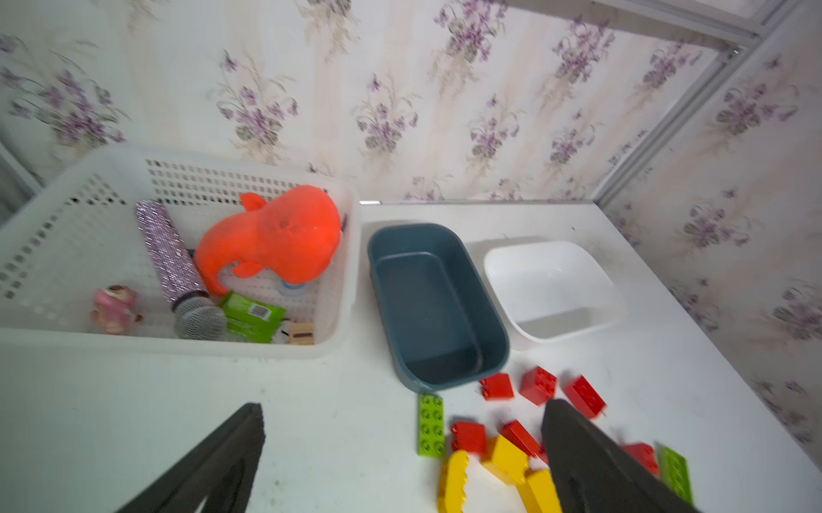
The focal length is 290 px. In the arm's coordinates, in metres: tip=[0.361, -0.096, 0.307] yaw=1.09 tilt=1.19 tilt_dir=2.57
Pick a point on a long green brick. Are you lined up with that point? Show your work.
Long green brick: pixel (431, 424)
Going straight down, the gripper lands at: (348, 488)
Gap right in the picture ≈ 0.096 m
Gap up in the picture ≈ 0.062 m
Picture right, in the arm's axes = (cos(yaw), sin(yaw)) = (cos(1.09), sin(1.09)) = (0.462, 0.887)
Picture up, in the arm's axes = (-sin(yaw), cos(yaw)) = (-0.887, 0.462)
Move = gap right * picture right + gap up * picture up = 0.096 * (0.462, 0.887) + 0.062 * (-0.887, 0.462) = (-0.011, 0.114) m
Target = tip + move = (0.361, -0.096) + (-0.011, 0.114) = (0.350, 0.018) m
Length of the move = sqrt((-0.011)^2 + 0.114^2) = 0.115 m
Lined up (within 0.02 m)? 0.115 >= 0.02, so no
